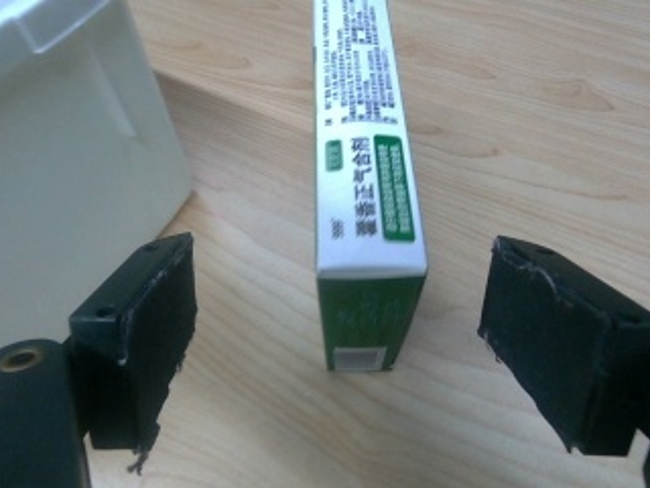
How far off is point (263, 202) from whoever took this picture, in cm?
23.4 centimetres, roughly.
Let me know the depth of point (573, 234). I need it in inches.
The depth is 8.7 inches.
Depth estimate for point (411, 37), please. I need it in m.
I'd say 0.301 metres.
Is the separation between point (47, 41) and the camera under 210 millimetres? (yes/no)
yes
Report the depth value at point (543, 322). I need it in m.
About 0.084 metres from the camera.
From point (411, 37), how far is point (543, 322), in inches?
They're about 10.5 inches apart.
